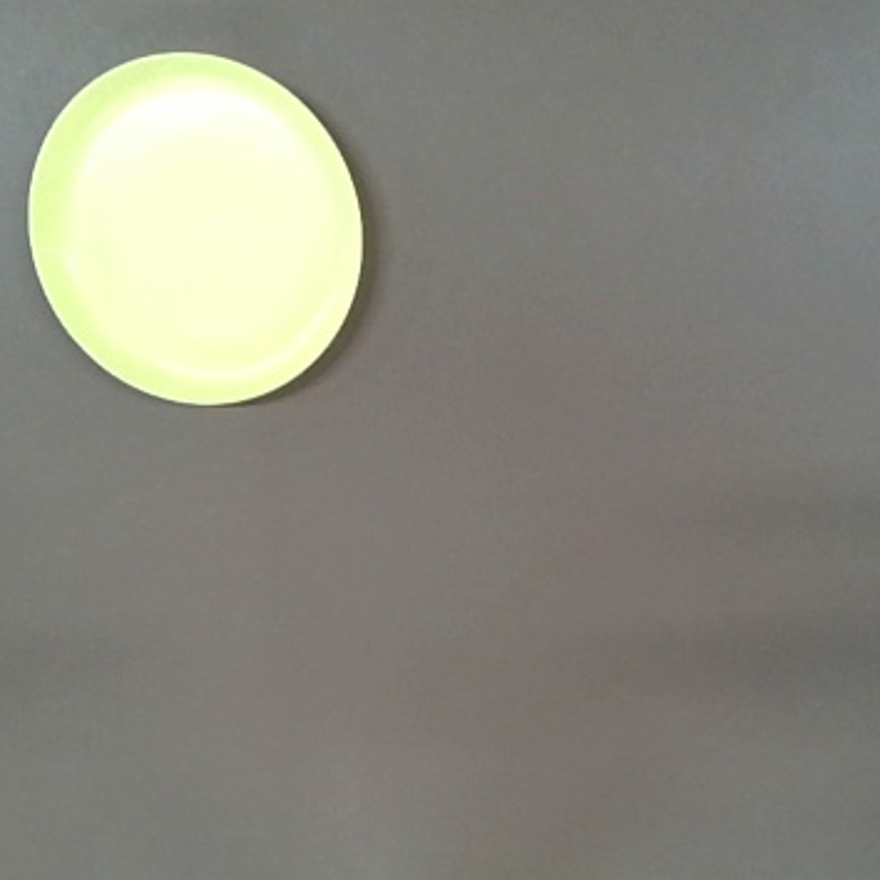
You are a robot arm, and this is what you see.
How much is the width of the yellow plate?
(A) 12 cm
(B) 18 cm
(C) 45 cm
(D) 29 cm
B

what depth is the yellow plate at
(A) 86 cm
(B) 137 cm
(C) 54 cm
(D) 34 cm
C

